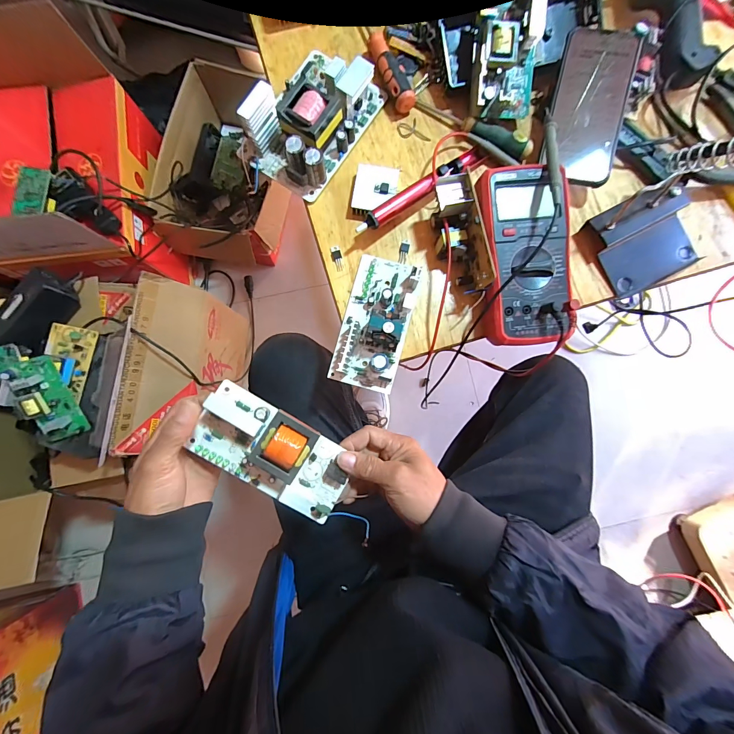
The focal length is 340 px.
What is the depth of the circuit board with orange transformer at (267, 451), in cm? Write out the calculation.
Opposite edges: (201, 411), (346, 493)
True size across the view ≈ 16.6 cm
Size in the image = sqrt((346 - 201)^2 + (493 - 411)^2) = 167 px
Distance from the camera = focal length * true size / size in the image = 340 * 16.6 / 167 = 33.8 cm
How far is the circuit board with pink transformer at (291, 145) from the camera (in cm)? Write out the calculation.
Opposite edges: (358, 56), (270, 178)
True size across the view ≈ 16.9 cm
Size in the image = sqrt((358 - 270)^2 + (178 - 56)^2) = 150 px
Distance from the camera = focal length * true size / size in the image = 340 * 16.9 / 150 = 38.3 cm
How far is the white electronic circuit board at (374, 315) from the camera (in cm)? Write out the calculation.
Opposite edges: (391, 261), (358, 388)
True size across the view ≈ 14.0 cm
Size in the image = sqrt((391 - 358)^2 + (388 - 261)^2) = 131 px
Distance from the camera = focal length * true size / size in the image = 340 * 14.0 / 131 = 36.3 cm
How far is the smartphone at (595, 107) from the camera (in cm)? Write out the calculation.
Opposite edges: (609, 31), (571, 183)
True size across the view ≈ 17.3 cm
Size in the image = sqrt((609 - 571)^2 + (183 - 31)^2) = 157 px
Distance from the camera = focal length * true size / size in the image = 340 * 17.3 / 157 = 37.5 cm
